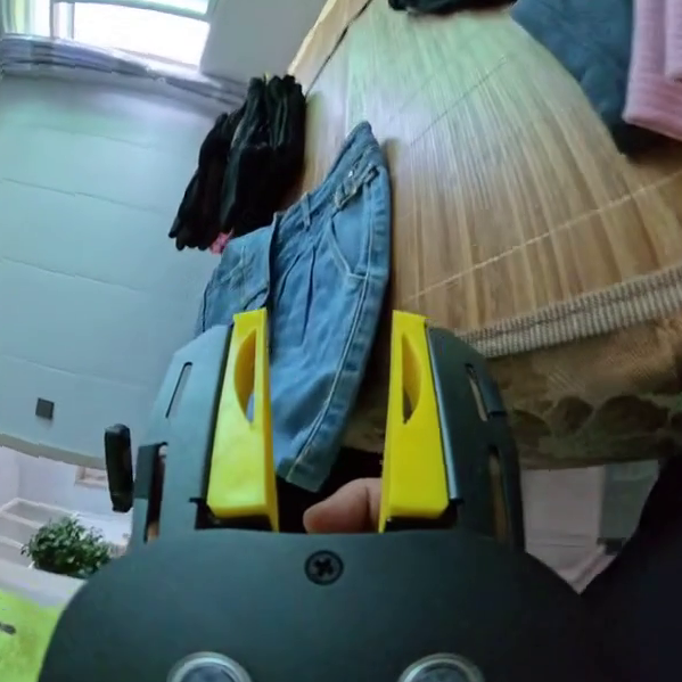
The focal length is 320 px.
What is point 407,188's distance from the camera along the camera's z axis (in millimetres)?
279

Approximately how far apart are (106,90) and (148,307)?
2225 mm

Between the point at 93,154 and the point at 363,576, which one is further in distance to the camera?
the point at 93,154

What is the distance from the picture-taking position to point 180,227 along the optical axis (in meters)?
1.345

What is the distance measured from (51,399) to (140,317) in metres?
0.839

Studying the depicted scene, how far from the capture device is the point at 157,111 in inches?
85.30

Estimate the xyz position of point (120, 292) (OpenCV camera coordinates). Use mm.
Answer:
(-1515, -327, 1866)

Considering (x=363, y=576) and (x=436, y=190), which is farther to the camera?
(x=436, y=190)

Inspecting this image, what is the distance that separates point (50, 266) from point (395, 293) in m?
2.488

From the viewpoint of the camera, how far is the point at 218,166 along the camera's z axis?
1.051 m

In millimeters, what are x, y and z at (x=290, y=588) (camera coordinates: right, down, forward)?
(-8, 41, 44)

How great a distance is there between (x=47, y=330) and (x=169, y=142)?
1837mm

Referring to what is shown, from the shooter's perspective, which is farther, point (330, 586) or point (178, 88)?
point (178, 88)

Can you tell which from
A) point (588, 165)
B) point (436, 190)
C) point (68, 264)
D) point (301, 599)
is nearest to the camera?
point (301, 599)

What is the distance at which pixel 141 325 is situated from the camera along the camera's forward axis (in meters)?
1.919

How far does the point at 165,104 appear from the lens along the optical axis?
220.4 centimetres

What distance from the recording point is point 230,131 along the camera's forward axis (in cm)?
106.8

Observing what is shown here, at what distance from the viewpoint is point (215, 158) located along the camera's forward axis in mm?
1036

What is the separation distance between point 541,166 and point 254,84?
0.986 metres

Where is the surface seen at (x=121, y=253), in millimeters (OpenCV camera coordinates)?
(-1567, -616, 1906)

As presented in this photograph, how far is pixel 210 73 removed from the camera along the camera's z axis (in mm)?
2082

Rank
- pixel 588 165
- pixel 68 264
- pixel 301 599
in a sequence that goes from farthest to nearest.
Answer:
pixel 68 264, pixel 588 165, pixel 301 599

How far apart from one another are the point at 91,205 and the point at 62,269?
55.0cm
